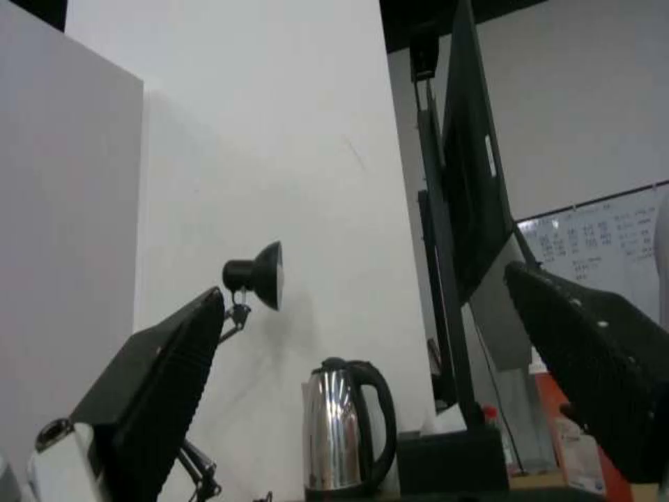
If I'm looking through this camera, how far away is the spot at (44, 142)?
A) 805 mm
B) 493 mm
A) 805 mm
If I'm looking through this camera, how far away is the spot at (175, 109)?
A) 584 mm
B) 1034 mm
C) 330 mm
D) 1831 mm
B) 1034 mm
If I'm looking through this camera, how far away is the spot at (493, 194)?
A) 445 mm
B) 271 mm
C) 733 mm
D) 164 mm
C) 733 mm
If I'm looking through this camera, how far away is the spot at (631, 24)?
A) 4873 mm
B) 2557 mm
B) 2557 mm
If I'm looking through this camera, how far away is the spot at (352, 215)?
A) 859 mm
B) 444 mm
A) 859 mm
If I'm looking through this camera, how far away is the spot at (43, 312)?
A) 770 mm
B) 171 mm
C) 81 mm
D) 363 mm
A) 770 mm
